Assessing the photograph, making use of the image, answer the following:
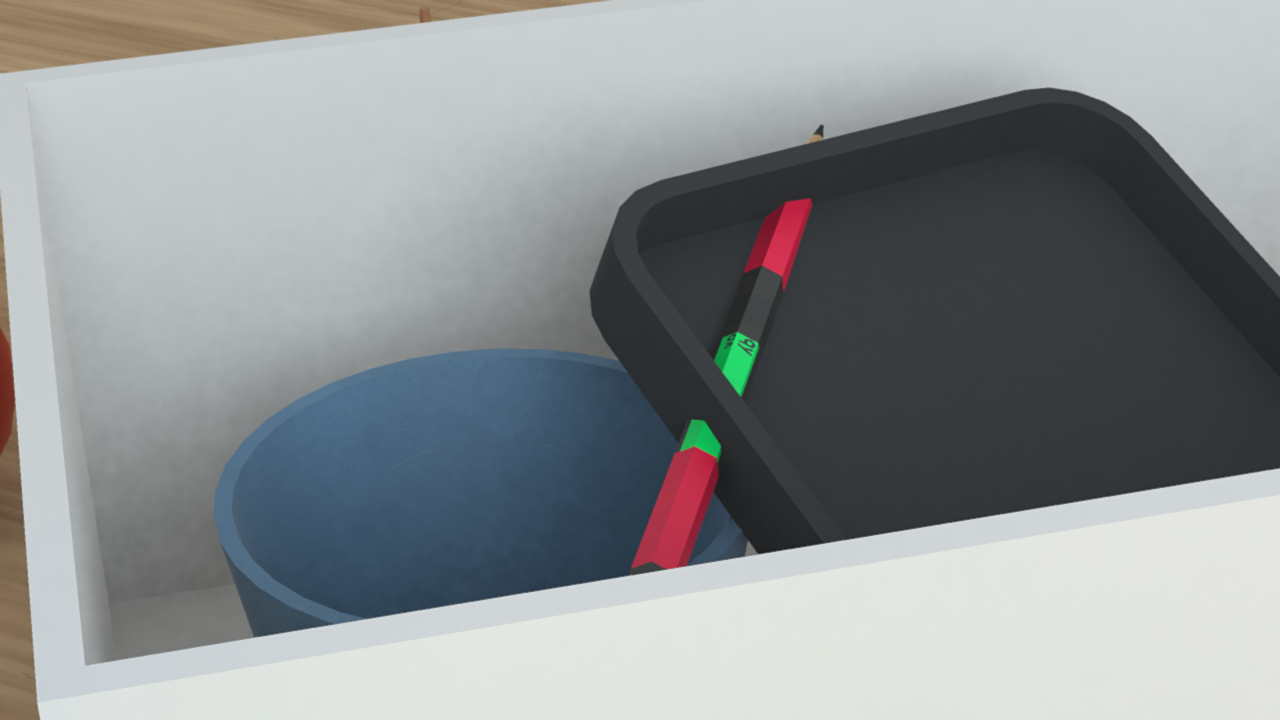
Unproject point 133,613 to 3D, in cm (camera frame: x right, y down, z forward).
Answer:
(-10.4, 5.2, 53.1)

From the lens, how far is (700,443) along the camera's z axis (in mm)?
410

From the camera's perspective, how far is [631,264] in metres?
0.42

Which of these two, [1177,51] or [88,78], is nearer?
[88,78]

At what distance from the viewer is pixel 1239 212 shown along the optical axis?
557 millimetres

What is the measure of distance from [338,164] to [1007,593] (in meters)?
0.20

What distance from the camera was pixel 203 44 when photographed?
0.81m

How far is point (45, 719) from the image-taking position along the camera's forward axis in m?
0.31

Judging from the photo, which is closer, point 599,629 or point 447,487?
point 599,629

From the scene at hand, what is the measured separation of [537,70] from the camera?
501 mm

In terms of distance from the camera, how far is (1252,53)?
1.766 feet

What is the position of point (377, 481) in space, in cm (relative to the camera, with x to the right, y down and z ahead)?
(-4.7, 2.2, 46.4)

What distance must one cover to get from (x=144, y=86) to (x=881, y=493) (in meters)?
0.16

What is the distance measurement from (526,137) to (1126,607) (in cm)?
19.9

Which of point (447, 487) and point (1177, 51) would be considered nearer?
point (447, 487)

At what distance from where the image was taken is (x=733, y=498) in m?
0.41

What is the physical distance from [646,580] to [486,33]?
0.19 meters

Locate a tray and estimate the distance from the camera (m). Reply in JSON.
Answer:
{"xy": [954, 322], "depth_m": 0.455}
